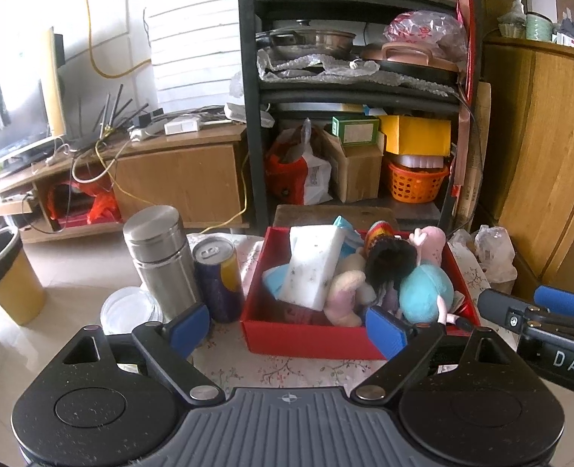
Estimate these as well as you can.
whether the spot at (516, 305) is farther from the viewer than the black shelf rack at (252, 122)
Reply YES or NO. -> NO
Locate a plastic bag with one point. -> (493, 250)
